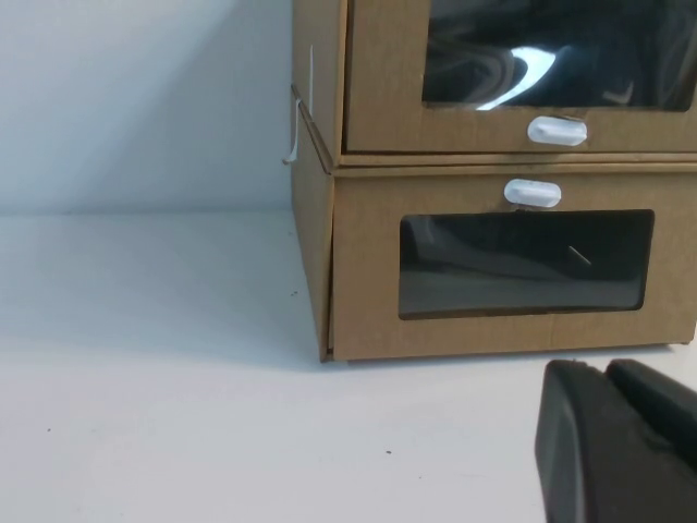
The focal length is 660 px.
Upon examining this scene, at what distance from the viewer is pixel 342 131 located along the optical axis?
0.398 metres

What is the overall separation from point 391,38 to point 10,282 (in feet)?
1.297

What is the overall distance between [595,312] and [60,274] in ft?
1.462

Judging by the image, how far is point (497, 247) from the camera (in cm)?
44.5

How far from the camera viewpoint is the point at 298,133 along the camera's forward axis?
0.608 metres

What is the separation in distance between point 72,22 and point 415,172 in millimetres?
432

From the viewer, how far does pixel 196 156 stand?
0.721 m

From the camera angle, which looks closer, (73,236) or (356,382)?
(356,382)

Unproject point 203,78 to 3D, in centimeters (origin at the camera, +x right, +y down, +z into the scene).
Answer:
(-15.3, -19.6, 68.9)

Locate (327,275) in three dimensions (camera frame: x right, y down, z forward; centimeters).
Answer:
(-1.6, 0.5, 43.9)

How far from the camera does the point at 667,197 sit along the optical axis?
1.470 feet

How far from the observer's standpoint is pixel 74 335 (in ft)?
1.620

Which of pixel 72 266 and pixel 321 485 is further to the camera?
pixel 72 266

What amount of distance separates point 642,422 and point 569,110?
35.4cm

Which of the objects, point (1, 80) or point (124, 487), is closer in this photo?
point (124, 487)

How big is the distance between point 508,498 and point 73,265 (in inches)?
17.29

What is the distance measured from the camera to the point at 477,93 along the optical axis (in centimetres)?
40.3

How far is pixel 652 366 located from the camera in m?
0.472

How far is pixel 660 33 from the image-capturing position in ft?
1.331

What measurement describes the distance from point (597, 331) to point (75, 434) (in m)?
0.351

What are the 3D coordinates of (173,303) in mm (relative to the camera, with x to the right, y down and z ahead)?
(-144, 29, 542)
